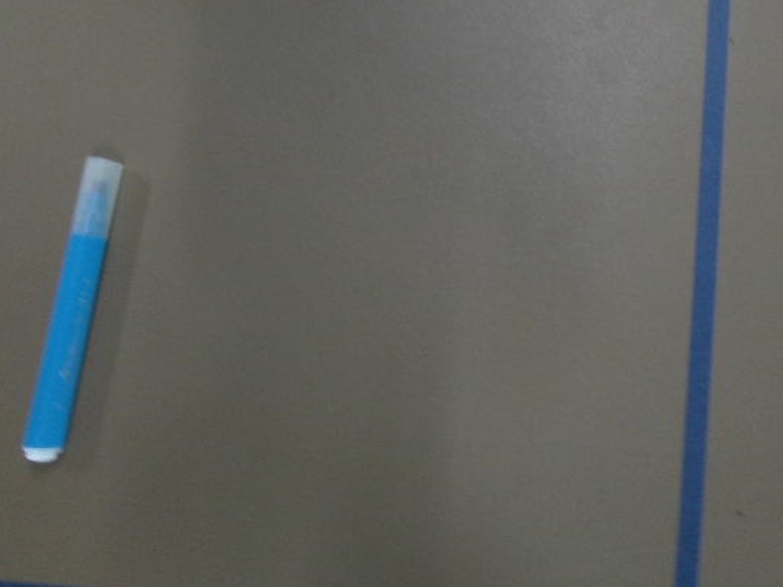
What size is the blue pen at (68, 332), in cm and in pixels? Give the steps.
Physical size ~ 13.4 cm
Opposite edges: (40, 461), (107, 160)
Apparent size = sqrt((107 - 40)**2 + (461 - 160)**2) = 308 px
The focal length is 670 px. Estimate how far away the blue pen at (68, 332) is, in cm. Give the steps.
Depth = focal length * physical size / apparent size = 670 * 13.4 / 308 = 29.1 cm
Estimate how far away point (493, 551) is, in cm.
28.8
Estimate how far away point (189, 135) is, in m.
0.309
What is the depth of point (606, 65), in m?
0.315
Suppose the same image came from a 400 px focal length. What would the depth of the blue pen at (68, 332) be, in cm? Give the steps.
Depth = focal length * physical size / apparent size = 400 * 13.4 / 308 = 17.4 cm
